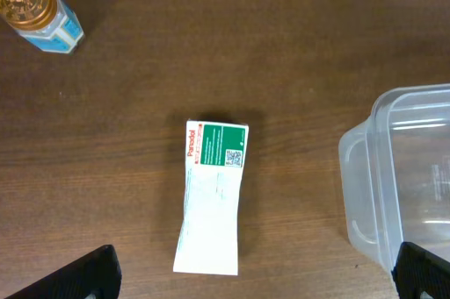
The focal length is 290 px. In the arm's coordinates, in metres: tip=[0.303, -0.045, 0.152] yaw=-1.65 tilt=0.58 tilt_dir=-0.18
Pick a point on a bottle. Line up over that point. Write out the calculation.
Bottle: at (41, 18)
Spot straight below the gripper: (246, 216)
Error right in the image ≈ -0.158 m
Error up in the image ≈ 0.151 m
Image right, in the arm's axes = (cos(yaw), sin(yaw)) = (cos(-1.65), sin(-1.65)) = (-0.079, -0.997)
Image up, in the arm's axes = (-sin(yaw), cos(yaw)) = (0.997, -0.079)
Move = error right × image right + error up × image up = -0.158 × (-0.079, -0.997) + 0.151 × (0.997, -0.079) = (0.163, 0.146) m
Goal = tip + move = (0.303, -0.045) + (0.163, 0.146) = (0.466, 0.101) m
Distance to move = √(0.163² + 0.146²) = 0.219 m
Lined up already (within 0.02 m)? 0.219 ≥ 0.02, so no
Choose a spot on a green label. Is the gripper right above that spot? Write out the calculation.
Green label: at (222, 153)
Spot straight below the gripper: (246, 216)
Error right in the image ≈ -0.021 m
Error up in the image ≈ 0.053 m
Image right, in the arm's axes = (cos(yaw), sin(yaw)) = (cos(-1.65), sin(-1.65)) = (-0.079, -0.997)
Image up, in the arm's axes = (-sin(yaw), cos(yaw)) = (0.997, -0.079)
Move = error right × image right + error up × image up = -0.021 × (-0.079, -0.997) + 0.053 × (0.997, -0.079) = (0.054, 0.017) m
Goal = tip + move = (0.303, -0.045) + (0.054, 0.017) = (0.357, -0.028) m
Distance to move = √(0.054² + 0.017²) = 0.057 m
Lined up (within 0.02 m)? 0.057 ≥ 0.02, so no
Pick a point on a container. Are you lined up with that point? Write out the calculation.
Container: at (439, 157)
Spot straight below the gripper: (246, 216)
Error right in the image ≈ 0.187 m
Error up in the image ≈ 0.057 m
Image right, in the arm's axes = (cos(yaw), sin(yaw)) = (cos(-1.65), sin(-1.65)) = (-0.079, -0.997)
Image up, in the arm's axes = (-sin(yaw), cos(yaw)) = (0.997, -0.079)
Move = error right × image right + error up × image up = 0.187 × (-0.079, -0.997) + 0.057 × (0.997, -0.079) = (0.042, -0.191) m
Goal = tip + move = (0.303, -0.045) + (0.042, -0.191) = (0.345, -0.236) m
Distance to move = √(0.042² + (-0.191)²) = 0.196 m
Lined up (within 0.02 m)? 0.196 ≥ 0.02, so no
